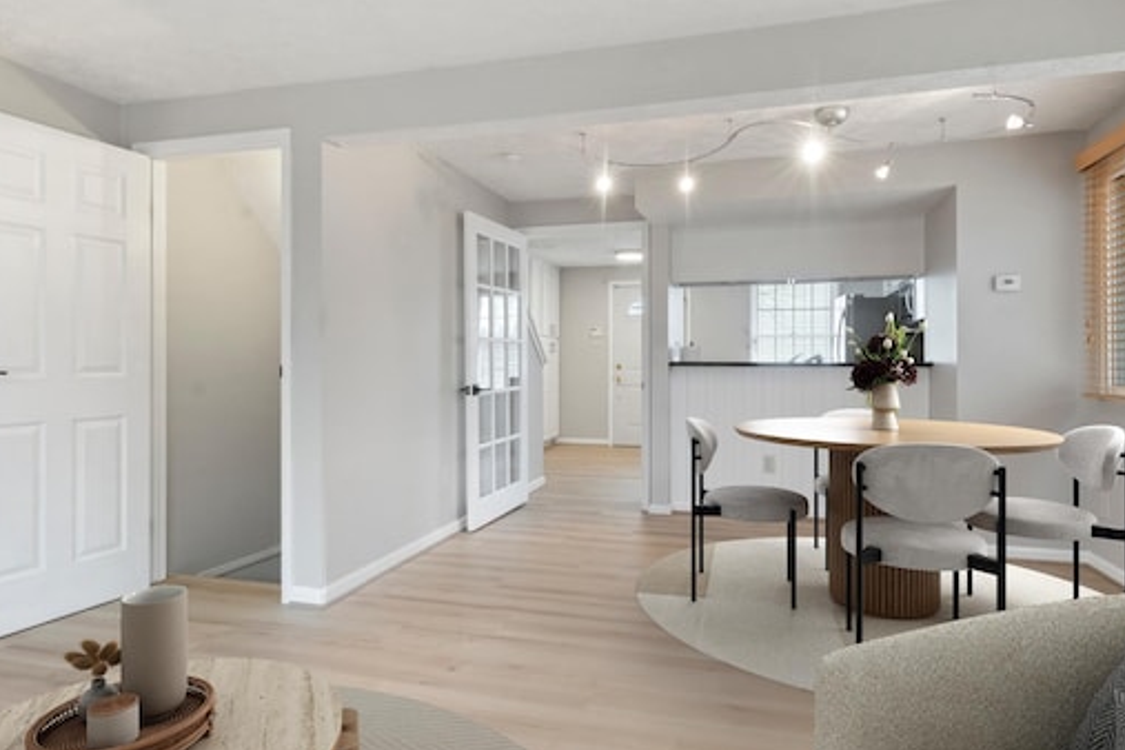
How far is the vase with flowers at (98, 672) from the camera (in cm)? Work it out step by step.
Edge pixels: (82, 639), (82, 715)
Actual size ≈ 13.2 cm
Size in pixels = 715 - 639 = 76 px
Focal length ≈ 700 px
Depth = focal length × actual size / size in pixels = 700 × 13.2 / 76 = 121.6 cm
